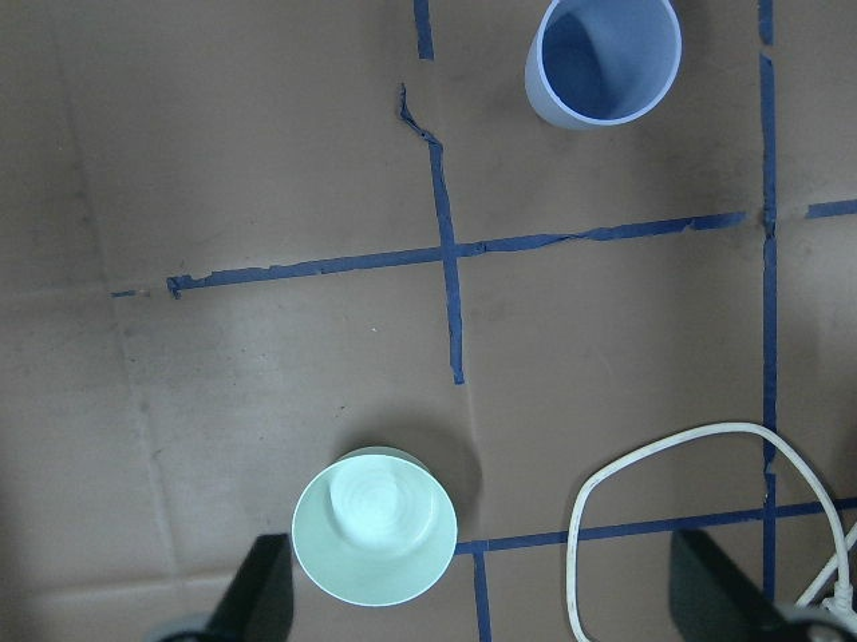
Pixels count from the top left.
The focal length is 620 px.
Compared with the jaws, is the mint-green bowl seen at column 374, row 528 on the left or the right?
Left
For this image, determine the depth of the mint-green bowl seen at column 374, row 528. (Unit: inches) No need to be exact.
Roughly 19 inches
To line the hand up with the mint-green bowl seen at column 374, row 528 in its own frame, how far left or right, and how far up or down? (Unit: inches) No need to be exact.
Left by 2 inches, down by 5 inches
